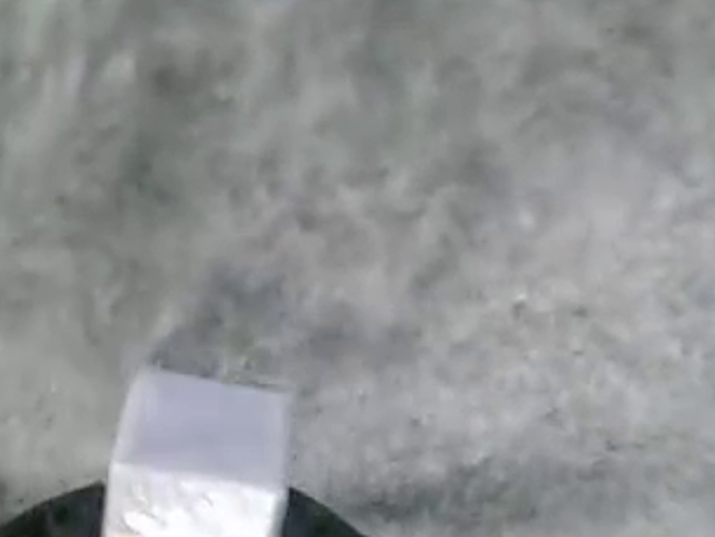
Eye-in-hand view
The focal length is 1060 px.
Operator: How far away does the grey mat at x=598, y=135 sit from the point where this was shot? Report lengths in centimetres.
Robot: Looks like 13.9 centimetres.
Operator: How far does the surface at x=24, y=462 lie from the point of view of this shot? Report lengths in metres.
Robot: Somewhere near 0.149 metres.
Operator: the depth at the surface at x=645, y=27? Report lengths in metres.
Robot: 0.134 metres from the camera.
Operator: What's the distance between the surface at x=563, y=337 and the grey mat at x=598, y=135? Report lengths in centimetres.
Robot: Around 2.9 centimetres.
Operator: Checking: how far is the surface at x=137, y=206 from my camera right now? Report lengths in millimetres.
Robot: 134 millimetres.
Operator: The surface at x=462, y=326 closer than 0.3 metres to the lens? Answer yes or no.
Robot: yes
